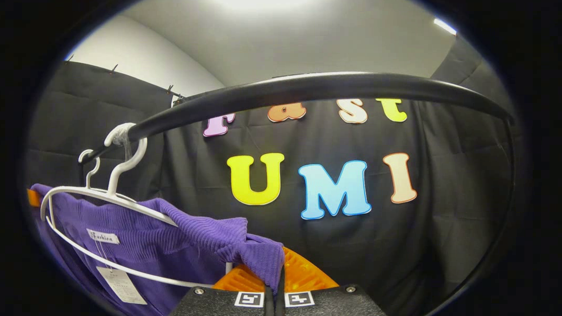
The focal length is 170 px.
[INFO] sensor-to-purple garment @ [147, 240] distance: 11.2 centimetres
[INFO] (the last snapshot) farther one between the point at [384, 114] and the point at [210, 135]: The point at [210, 135]
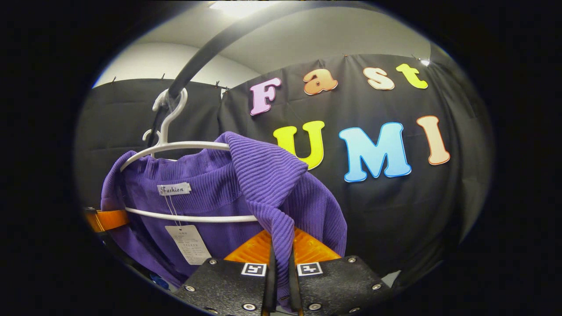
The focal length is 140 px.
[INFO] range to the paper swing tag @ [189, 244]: 13.2 centimetres
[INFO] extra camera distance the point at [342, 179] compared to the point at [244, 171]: 57.4 centimetres
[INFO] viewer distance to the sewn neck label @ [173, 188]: 12.9 centimetres
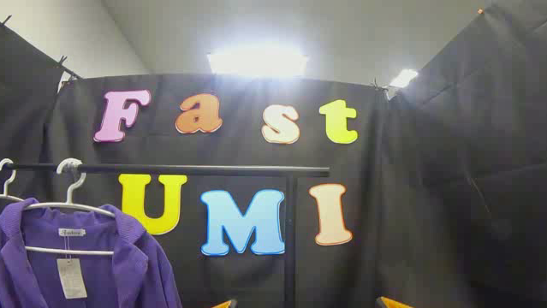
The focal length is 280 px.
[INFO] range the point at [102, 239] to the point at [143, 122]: 99.1 centimetres
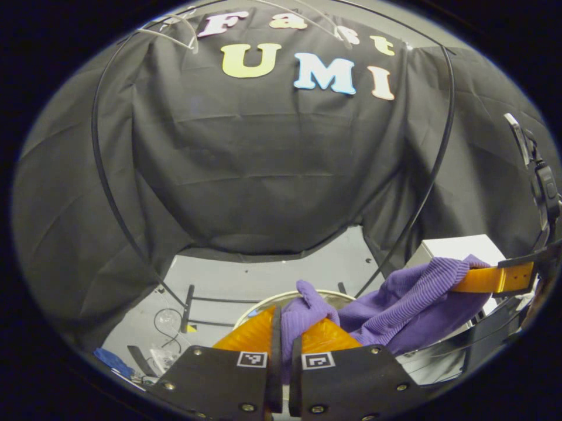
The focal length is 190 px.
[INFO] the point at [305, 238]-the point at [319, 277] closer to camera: The point at [319, 277]
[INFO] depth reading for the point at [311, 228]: 120.3 centimetres
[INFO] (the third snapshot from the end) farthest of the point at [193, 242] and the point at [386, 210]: The point at [386, 210]
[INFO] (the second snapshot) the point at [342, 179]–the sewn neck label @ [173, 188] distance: 71.7 centimetres
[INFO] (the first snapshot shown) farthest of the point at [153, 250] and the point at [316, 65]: The point at [316, 65]
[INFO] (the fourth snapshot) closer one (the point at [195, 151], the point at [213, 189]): The point at [195, 151]
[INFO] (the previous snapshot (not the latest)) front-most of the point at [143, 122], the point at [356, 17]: The point at [143, 122]
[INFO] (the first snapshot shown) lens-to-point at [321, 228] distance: 73.5 centimetres
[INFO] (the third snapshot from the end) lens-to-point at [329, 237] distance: 13.8 centimetres
